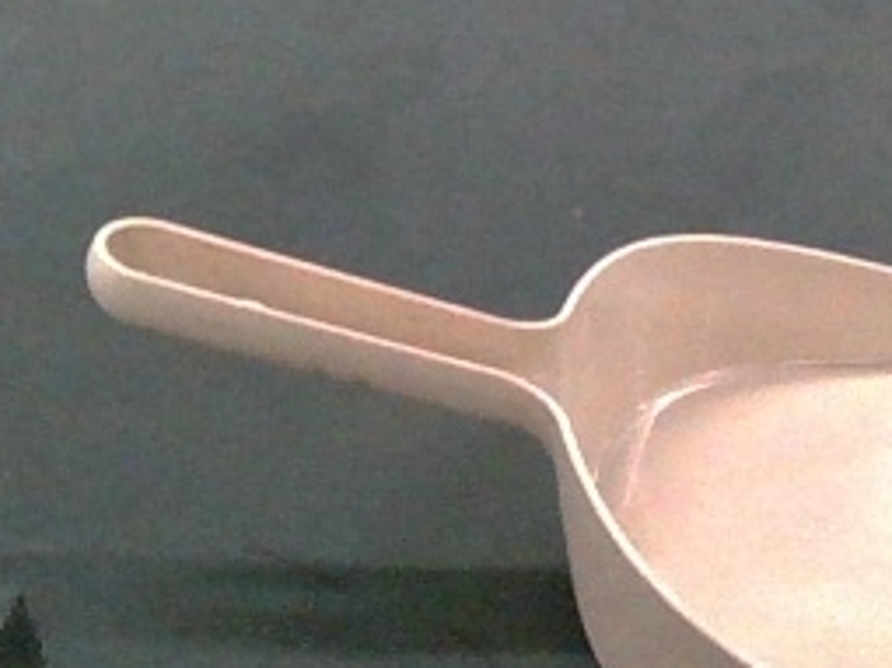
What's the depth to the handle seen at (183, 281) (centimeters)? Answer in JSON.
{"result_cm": 37.2}
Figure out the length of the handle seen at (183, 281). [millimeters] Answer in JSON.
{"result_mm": 122}
